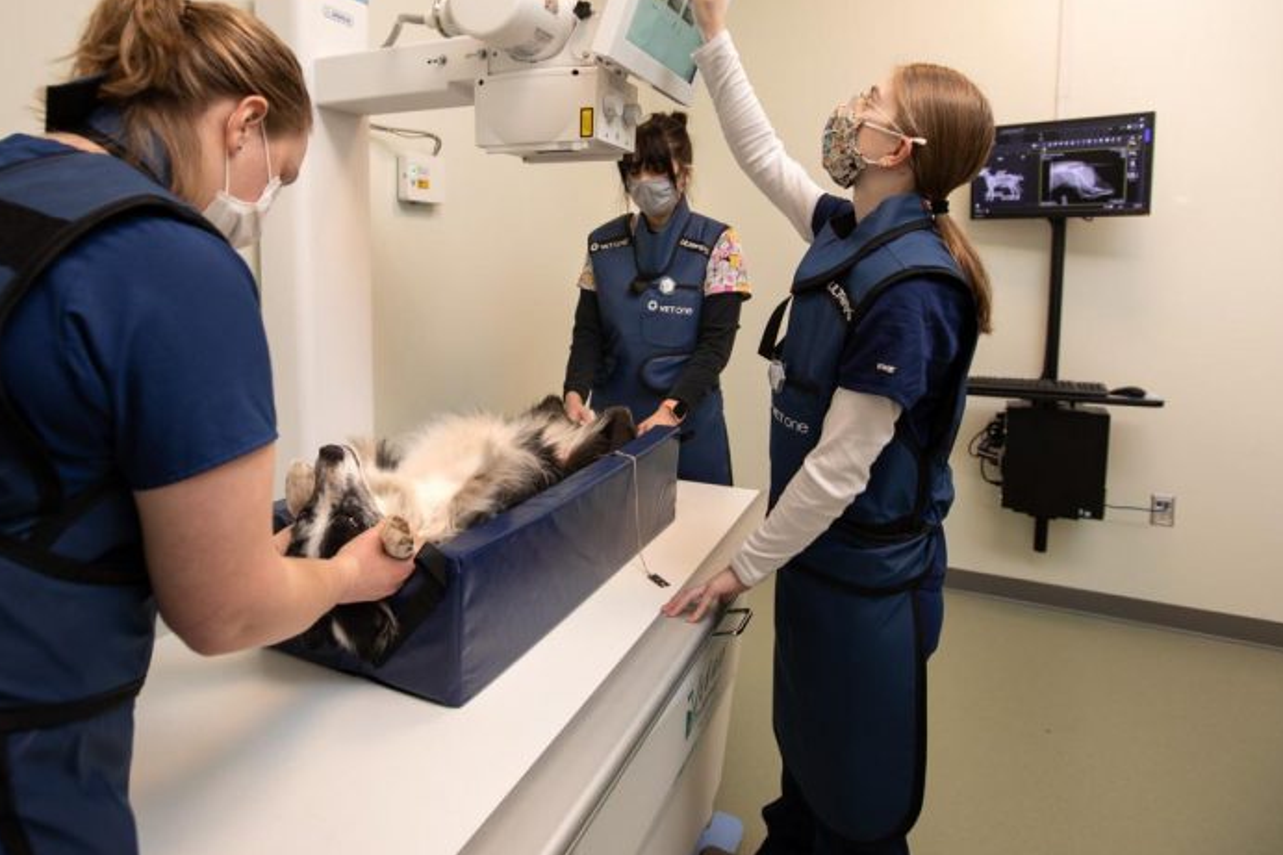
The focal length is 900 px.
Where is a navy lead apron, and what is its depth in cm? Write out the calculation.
Location: (861, 551)
Edge pixels: (855, 841), (889, 201)
Size in pixels = √((889 − 855)² + (841 − 201)²) = 641 px
Physical size ≈ 93.1 cm
Depth = focal length × physical size ÷ size in pixels = 900 × 93.1 ÷ 641 = 130.7 cm
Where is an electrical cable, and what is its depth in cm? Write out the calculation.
Location: (640, 525)
Edge pixels: (622, 451), (657, 587)
Size in pixels = √((657 − 622)² + (587 − 451)²) = 140 px
Physical size ≈ 22.6 cm
Depth = focal length × physical size ÷ size in pixels = 900 × 22.6 ÷ 140 = 145.3 cm
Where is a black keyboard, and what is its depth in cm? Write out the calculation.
Location: (1037, 388)
Edge pixels: (968, 384), (1107, 395)
Size in pixels = √((1107 − 968)² + (395 − 384)²) = 139 px
Physical size ≈ 41.3 cm
Depth = focal length × physical size ÷ size in pixels = 900 × 41.3 ÷ 139 = 267.4 cm
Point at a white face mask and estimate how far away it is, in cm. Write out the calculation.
Location: (243, 210)
Edge pixels: (227, 242), (264, 121)
Size in pixels = √((264 − 227)² + (242 − 121)²) = 127 px
Physical size ≈ 13.8 cm
Depth = focal length × physical size ÷ size in pixels = 900 × 13.8 ÷ 127 = 97.8 cm
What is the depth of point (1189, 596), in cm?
273.7
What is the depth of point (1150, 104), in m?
2.690
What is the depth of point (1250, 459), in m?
2.642
